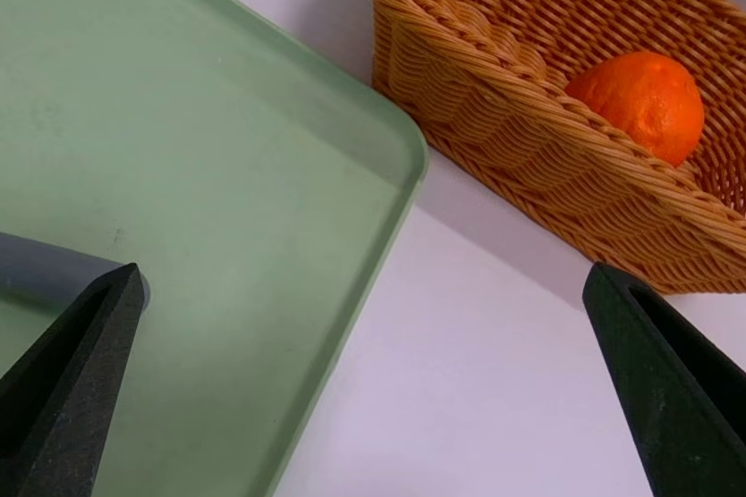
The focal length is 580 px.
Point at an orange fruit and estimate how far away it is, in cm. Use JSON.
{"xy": [639, 91], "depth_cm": 29.1}
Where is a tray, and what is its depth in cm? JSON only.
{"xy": [102, 118], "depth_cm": 27.2}
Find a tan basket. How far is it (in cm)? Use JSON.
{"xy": [733, 223], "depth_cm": 26.1}
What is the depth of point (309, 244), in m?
0.282
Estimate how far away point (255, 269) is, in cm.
26.7
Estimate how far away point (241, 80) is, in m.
0.309
